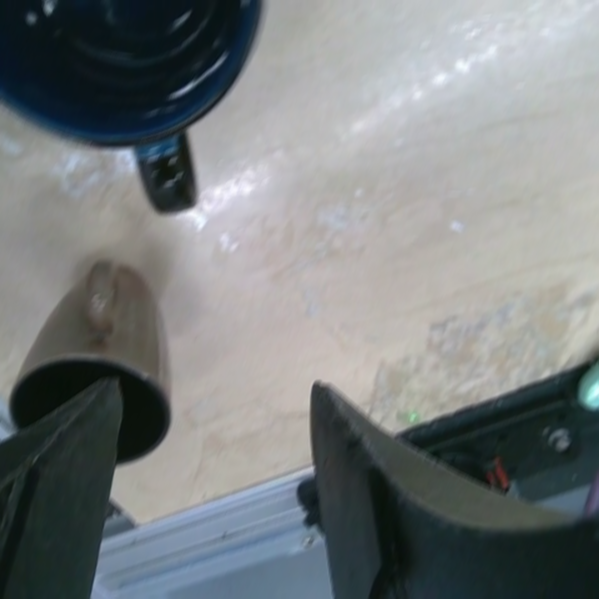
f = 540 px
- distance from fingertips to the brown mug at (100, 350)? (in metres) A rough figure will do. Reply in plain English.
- Distance from the fingertips to the brown mug at (100, 350): 0.08 m.
